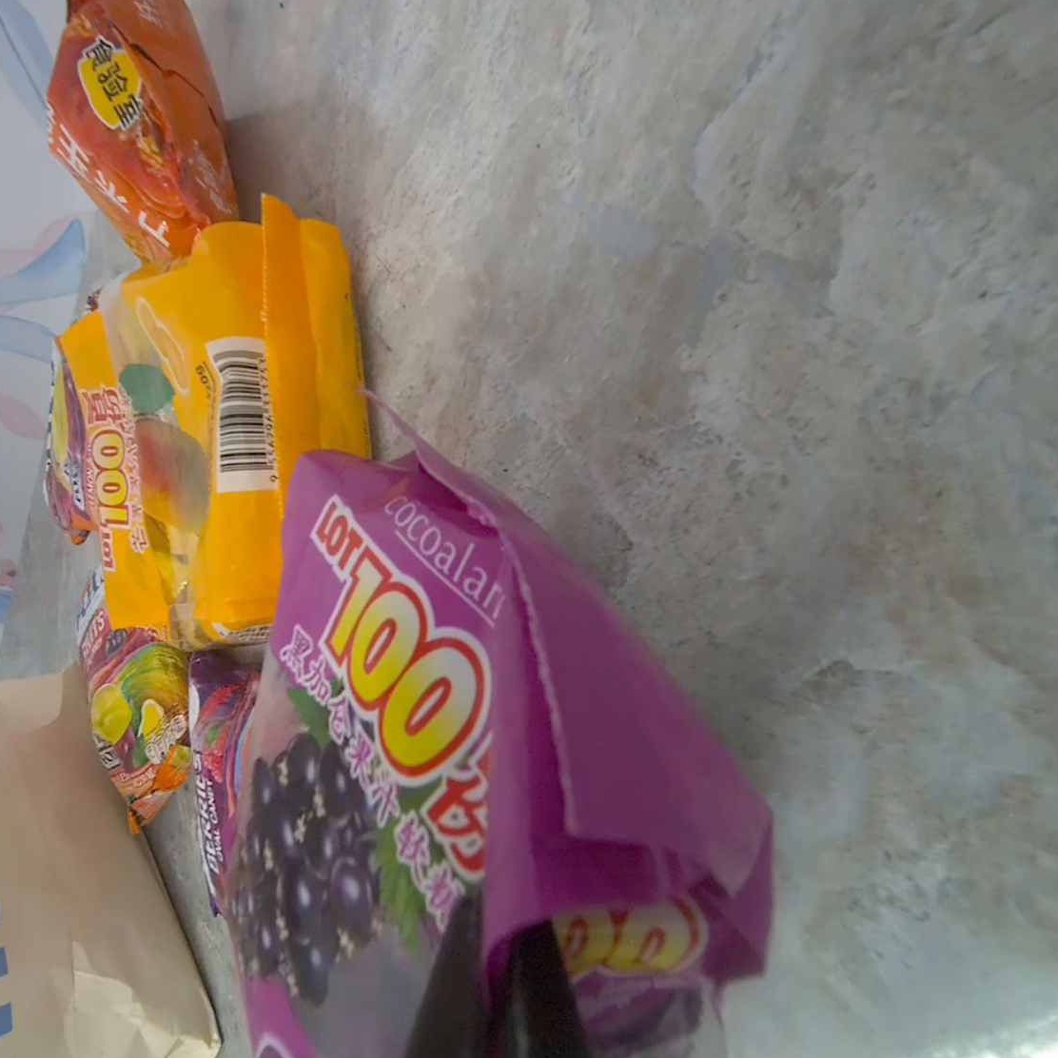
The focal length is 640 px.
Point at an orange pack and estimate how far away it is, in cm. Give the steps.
Pixel: (131, 93)
Edge pixels: (49, 139), (223, 113)
Apparent span = √((223 − 49)² + (139 − 113)²) = 176 px
Actual span ≈ 6.9 cm
Distance = focal length × actual span ÷ apparent span = 640 × 6.9 ÷ 176 = 25.1 cm
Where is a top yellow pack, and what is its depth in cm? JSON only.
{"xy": [220, 339], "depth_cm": 20.7}
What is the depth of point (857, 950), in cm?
14.6
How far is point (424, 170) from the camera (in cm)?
22.7
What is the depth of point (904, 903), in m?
0.139
